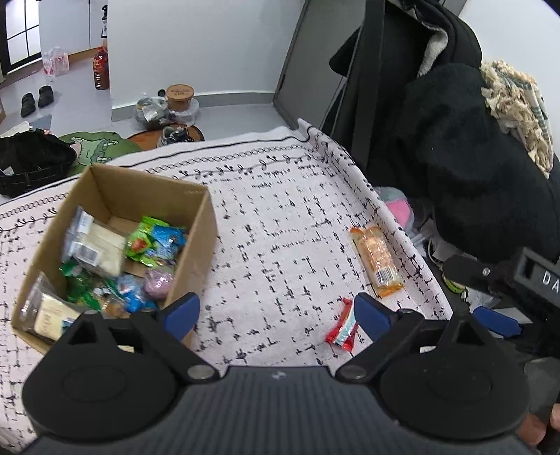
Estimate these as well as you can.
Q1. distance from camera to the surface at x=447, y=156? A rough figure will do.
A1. Its depth is about 12 in.

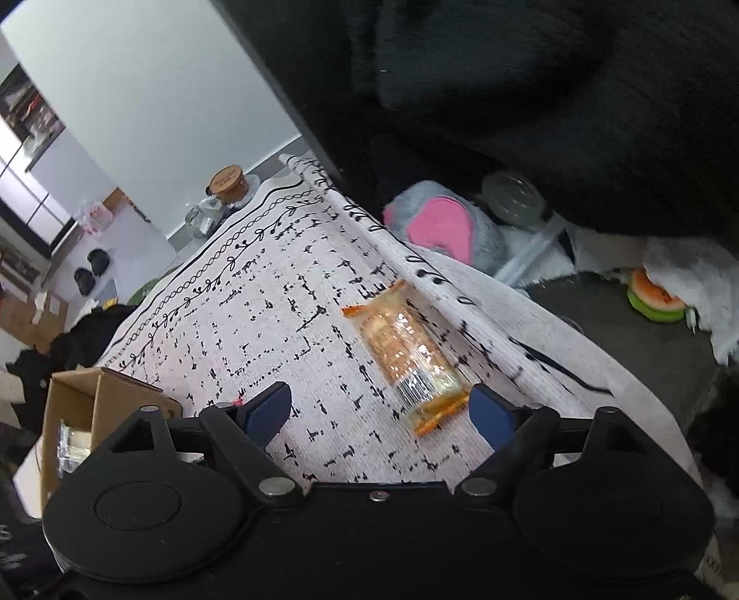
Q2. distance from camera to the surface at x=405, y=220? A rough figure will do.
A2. Its depth is about 10 in.

